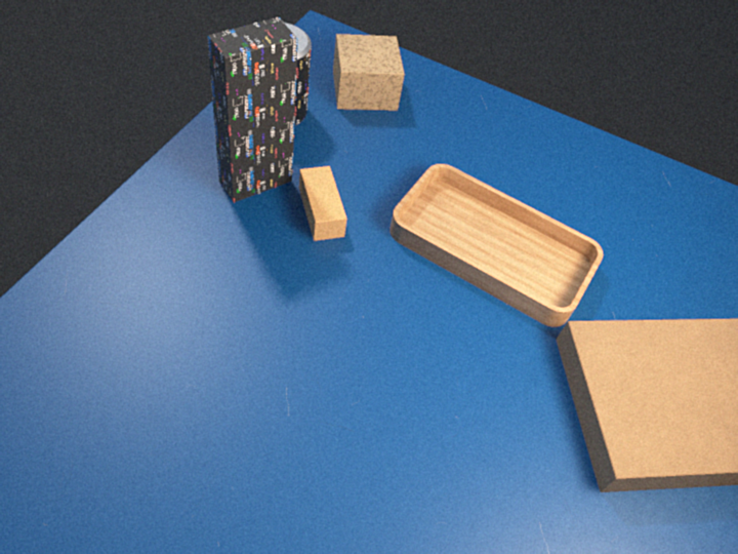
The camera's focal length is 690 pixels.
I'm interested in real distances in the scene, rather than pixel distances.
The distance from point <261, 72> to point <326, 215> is 169 mm.
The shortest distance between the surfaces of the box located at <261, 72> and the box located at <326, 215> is 14 mm.
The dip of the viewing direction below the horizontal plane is 53°.
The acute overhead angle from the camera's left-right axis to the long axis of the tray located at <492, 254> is 32°.
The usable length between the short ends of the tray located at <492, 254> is 216 mm.
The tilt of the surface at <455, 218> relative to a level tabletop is 0°.
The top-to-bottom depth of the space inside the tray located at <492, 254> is 24 mm.
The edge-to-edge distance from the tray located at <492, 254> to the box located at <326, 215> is 55 mm.
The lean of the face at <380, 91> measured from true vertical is 0°.
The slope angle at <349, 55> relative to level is 0°.
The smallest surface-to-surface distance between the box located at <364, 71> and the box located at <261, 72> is 129 mm.
